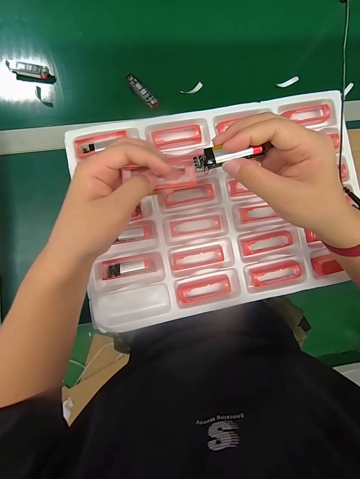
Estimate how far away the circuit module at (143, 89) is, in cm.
40.8
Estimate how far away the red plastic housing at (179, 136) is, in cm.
36.9
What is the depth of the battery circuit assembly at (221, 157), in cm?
21.4
